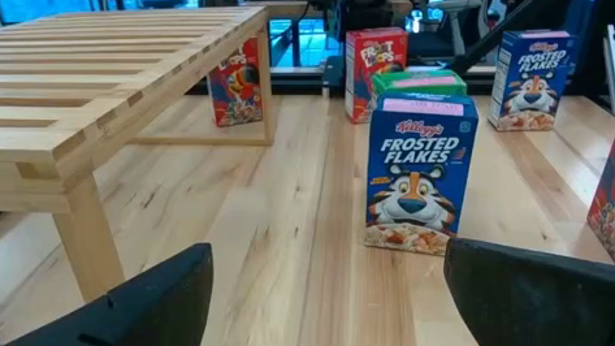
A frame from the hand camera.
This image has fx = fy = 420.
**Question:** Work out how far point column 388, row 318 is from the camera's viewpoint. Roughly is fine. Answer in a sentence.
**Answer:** From the viewpoint of this photo, point column 388, row 318 is 303 mm away.

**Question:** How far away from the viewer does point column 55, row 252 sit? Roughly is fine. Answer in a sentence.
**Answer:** The camera is separated from point column 55, row 252 by 376 mm.

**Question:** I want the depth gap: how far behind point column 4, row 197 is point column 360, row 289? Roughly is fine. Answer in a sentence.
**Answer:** Along the viewing axis, point column 360, row 289 lies beyond point column 4, row 197 by 170 mm.

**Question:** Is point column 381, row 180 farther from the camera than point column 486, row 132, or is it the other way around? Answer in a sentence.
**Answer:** Out of point column 381, row 180 and point column 486, row 132, the one further from the camera is point column 486, row 132.

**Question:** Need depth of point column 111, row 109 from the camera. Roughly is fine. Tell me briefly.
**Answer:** Point column 111, row 109 is at a depth of 187 mm.

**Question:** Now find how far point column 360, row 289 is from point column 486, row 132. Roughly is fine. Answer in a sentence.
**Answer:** The distance from point column 486, row 132 to point column 360, row 289 is 374 mm.

